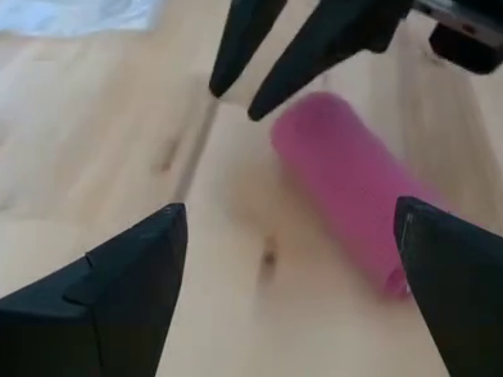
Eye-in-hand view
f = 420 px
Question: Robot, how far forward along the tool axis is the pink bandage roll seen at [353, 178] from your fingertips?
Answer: 3.2 inches

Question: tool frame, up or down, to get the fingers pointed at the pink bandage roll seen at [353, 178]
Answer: Down

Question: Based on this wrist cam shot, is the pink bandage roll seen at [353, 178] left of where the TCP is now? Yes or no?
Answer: No

